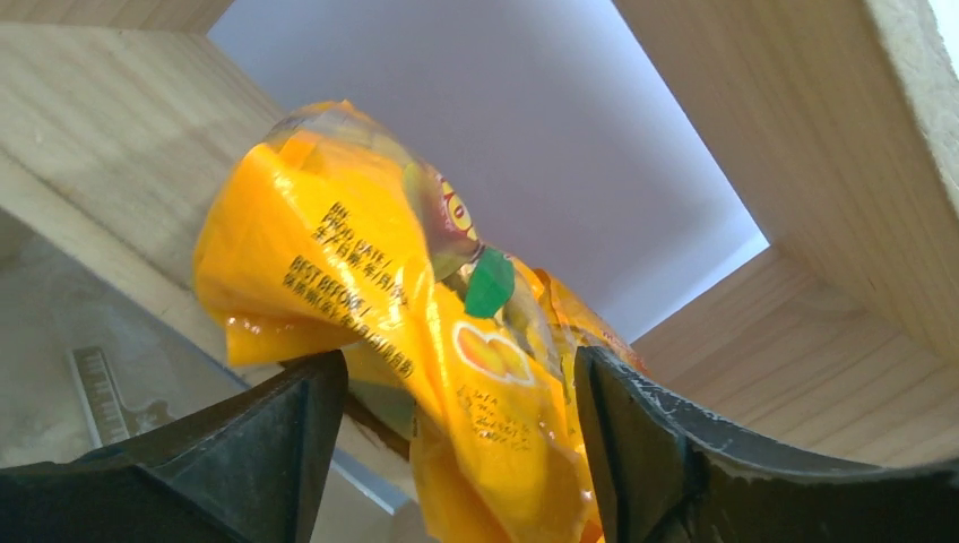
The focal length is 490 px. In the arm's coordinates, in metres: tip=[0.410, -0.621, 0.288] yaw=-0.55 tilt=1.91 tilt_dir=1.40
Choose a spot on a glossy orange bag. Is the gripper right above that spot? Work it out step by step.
Glossy orange bag: pixel (344, 260)
Spot straight below the gripper: (344, 456)
Error right in the image ≈ -0.046 m
Error up in the image ≈ -0.033 m (as if seen from straight overhead; perspective puts the point's pixel above the landing spot)
Image right, in the arm's axes = (cos(yaw), sin(yaw)) = (cos(-0.55), sin(-0.55)) = (0.853, -0.523)
Image up, in the arm's axes = (-sin(yaw), cos(yaw)) = (0.523, 0.853)
Move = error right · image right + error up · image up = -0.046 · (0.853, -0.523) + (-0.033) · (0.523, 0.853) = (-0.056, -0.004) m
Goal = tip + move = (0.410, -0.621) + (-0.056, -0.004) = (0.354, -0.625) m
Length of the move = √((-0.056)² + (-0.004)²) = 0.056 m
Lined up (within 0.02 m)? 0.056 ≥ 0.02, so no
